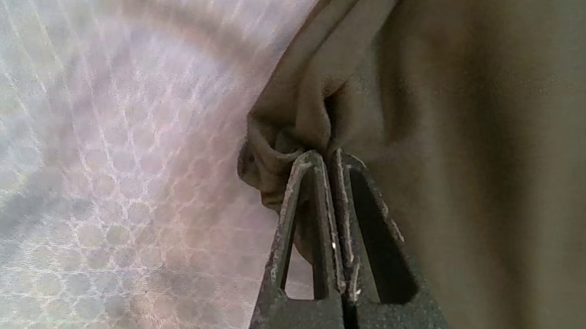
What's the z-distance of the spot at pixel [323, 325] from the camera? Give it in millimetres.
79 millimetres
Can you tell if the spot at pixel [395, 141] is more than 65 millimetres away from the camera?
yes
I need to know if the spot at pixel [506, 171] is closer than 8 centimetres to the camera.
no
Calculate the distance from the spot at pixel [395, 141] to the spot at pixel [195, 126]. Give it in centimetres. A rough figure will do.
7 centimetres
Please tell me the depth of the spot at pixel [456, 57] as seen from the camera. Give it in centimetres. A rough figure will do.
14 centimetres
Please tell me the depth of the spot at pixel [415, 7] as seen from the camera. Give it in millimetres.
141 millimetres
